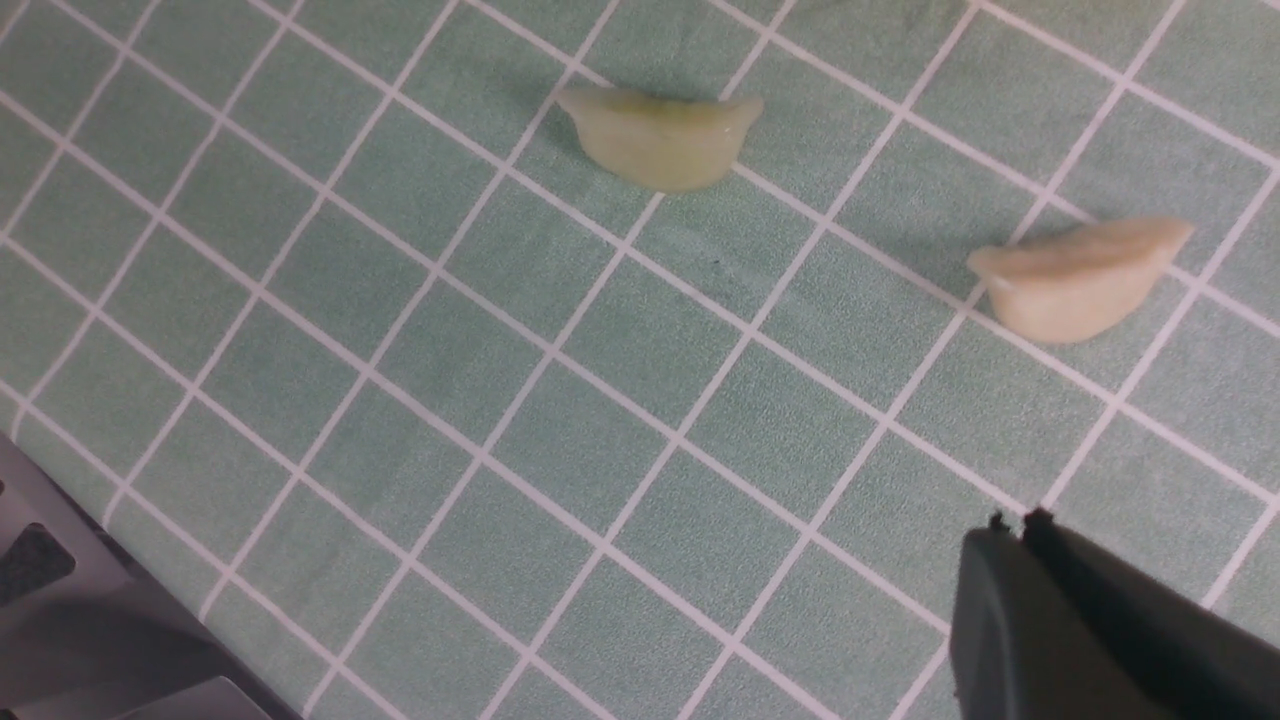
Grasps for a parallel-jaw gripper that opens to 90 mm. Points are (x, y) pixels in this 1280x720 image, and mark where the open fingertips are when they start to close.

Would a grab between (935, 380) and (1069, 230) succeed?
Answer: No

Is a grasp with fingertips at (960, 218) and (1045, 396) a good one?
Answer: Yes

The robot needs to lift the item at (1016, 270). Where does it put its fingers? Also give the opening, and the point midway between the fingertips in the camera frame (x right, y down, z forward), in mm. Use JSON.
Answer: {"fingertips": [[929, 317], [1229, 233]], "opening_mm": 82, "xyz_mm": [117, -28, 255]}

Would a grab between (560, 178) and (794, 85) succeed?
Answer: Yes

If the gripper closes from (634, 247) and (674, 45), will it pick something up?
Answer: Yes

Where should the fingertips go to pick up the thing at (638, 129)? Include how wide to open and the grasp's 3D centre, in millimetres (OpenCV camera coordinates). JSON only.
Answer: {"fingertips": [[655, 226], [676, 66]], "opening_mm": 51, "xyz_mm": [2, -72, 281]}

